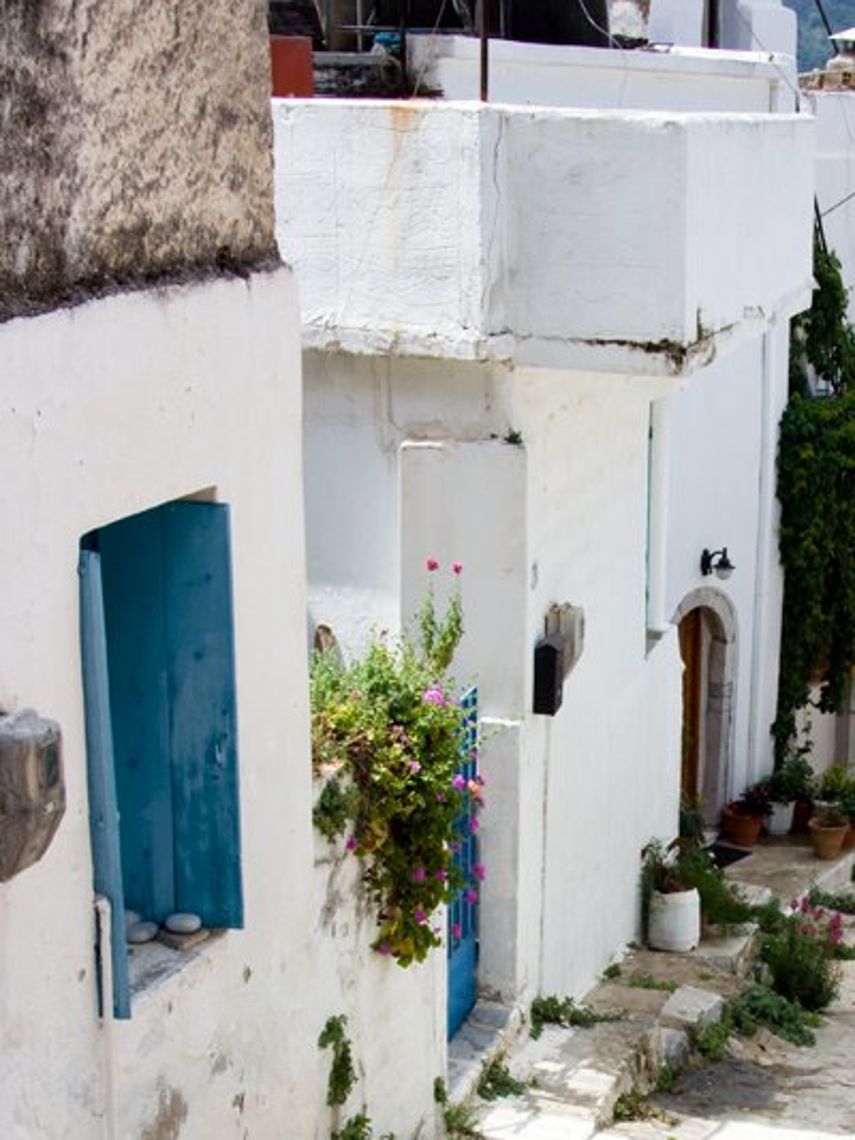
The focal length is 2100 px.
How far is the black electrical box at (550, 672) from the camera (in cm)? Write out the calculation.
Endpoints: (549, 639), (547, 717)
Actual span ≈ 38.5 cm
Span in pixels = √((549 − 547)² + (717 − 639)²) = 78 px
Depth = focal length × actual span / span in pixels = 2100 × 38.5 / 78 = 1036.5 cm
